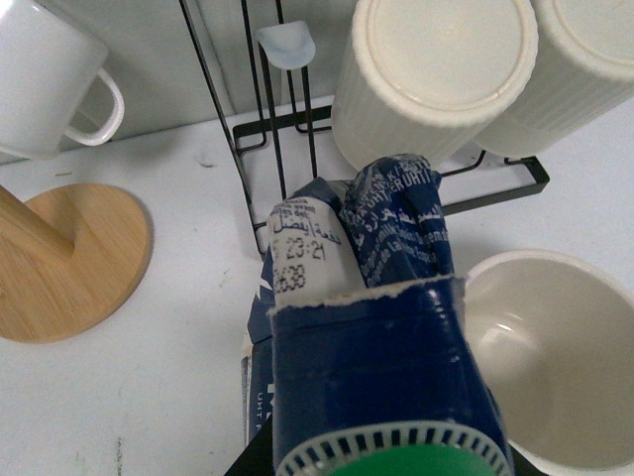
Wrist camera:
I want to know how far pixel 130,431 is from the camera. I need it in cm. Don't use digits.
twenty-three centimetres
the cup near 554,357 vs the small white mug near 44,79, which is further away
the cup
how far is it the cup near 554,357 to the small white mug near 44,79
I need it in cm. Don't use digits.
thirty centimetres
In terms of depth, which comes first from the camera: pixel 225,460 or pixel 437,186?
pixel 437,186
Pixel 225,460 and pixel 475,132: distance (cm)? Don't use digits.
twenty-two centimetres
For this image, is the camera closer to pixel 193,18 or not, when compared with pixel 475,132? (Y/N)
N
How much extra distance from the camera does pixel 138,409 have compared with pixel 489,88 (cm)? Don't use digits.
nine centimetres
